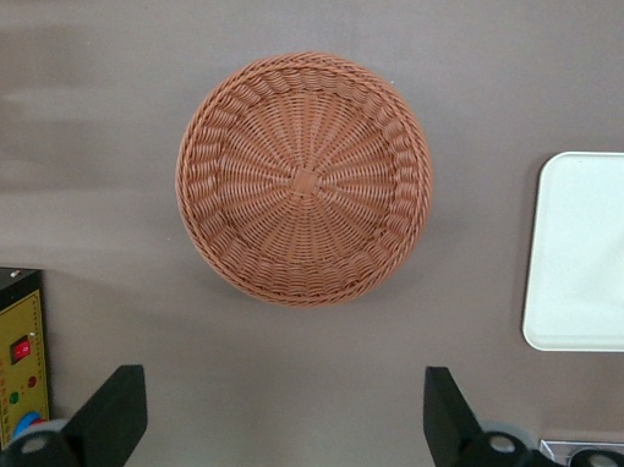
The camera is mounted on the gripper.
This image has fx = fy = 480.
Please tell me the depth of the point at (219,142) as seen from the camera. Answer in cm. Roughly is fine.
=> 57 cm.
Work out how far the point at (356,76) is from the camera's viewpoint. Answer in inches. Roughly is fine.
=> 20 in.
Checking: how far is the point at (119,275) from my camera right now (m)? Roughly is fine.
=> 0.63 m.
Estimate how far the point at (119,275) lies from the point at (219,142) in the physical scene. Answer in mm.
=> 228 mm.
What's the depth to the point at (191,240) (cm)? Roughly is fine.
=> 62 cm.
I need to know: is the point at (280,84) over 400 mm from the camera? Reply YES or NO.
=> YES.
